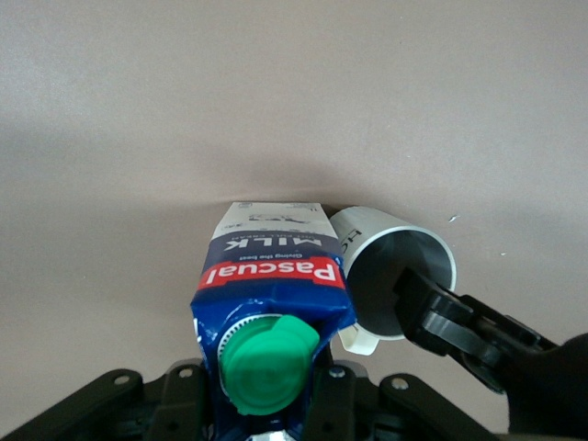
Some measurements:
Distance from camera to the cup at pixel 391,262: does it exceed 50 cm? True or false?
false
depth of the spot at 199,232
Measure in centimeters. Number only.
29.4
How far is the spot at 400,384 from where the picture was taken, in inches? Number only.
4.3
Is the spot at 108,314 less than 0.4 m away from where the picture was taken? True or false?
true
